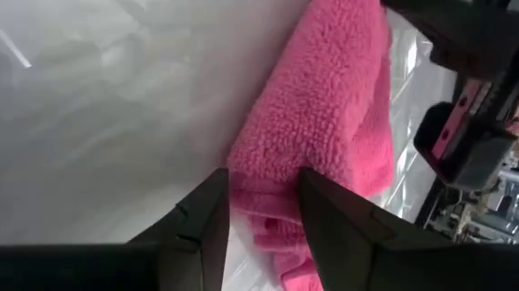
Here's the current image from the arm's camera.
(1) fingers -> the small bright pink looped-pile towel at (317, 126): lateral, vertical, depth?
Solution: Right 2.0 centimetres, up 1.8 centimetres and forward 0.7 centimetres.
